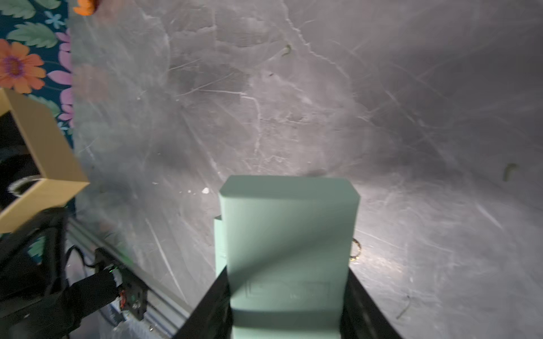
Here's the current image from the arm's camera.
Query: how far is the point at 298,72 from the point at 213,173 in real life
Use m.
Result: 0.167
Query: Which one is closer up, the point at 504,95 or the point at 298,72?
Result: point at 504,95
Query: Is the point at 167,175 set back farther from the camera than the point at 267,76?
Result: yes
Query: camera to the point at 213,173 distance pls
Use m.
Result: 0.268
Query: Say the depth of the point at 300,207. Use m.
Result: 0.069
